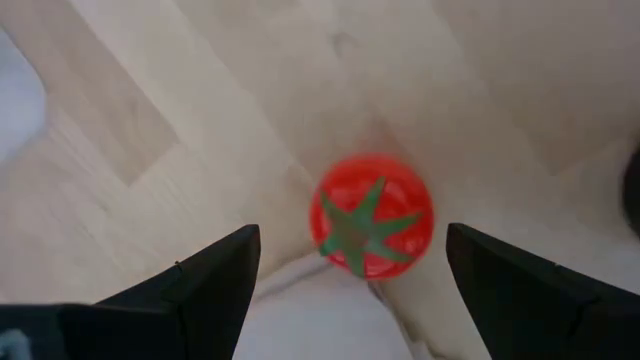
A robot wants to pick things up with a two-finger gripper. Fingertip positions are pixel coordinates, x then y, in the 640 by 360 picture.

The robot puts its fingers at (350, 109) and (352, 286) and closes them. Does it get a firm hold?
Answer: Yes

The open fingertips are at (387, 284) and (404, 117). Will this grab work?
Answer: Yes

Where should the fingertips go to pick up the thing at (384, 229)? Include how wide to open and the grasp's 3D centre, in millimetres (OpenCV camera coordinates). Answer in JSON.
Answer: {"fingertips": [[296, 203], [448, 206]], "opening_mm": 72, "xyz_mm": [23, 11, 154]}

